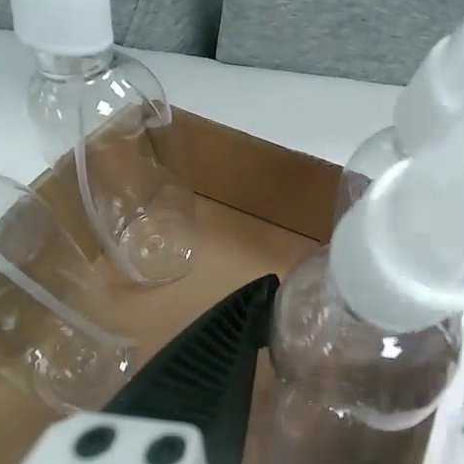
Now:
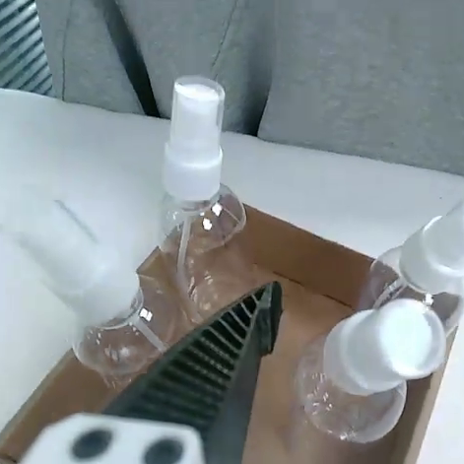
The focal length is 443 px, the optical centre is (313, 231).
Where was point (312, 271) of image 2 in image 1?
[271, 200]
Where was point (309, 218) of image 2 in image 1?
hidden
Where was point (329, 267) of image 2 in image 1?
[292, 191]
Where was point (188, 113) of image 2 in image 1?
out of view
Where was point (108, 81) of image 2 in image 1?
out of view
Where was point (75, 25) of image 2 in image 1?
out of view
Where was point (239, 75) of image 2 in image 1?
out of view
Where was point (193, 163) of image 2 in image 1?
out of view
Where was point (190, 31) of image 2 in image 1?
out of view
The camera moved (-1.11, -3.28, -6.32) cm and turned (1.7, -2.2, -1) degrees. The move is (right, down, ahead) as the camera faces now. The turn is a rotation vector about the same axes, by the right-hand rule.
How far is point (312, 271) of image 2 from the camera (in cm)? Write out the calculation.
Same point in image 1: (271, 200)
Lens distortion: small
Without the rotation = (271, 200) rotated by (-1.7, 2.2, 1) degrees = (289, 213)
Parallax in y = 213 - 271 = -58 px
Pixels from centre = 213 - 231 = -18 px
Depth = (focal length · move down - pixels from centre · move ahead) / parallax = (443 · (-3.28) - (-18) · (-6.32)) / (-58) = (-1453.04 - 113.76) / (-58) = -1566.8 / (-58) = 27.0 cm
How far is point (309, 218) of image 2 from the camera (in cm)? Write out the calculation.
Same point in image 1: hidden, so can't triangulate
Depth by eye ≈ 31.8 cm
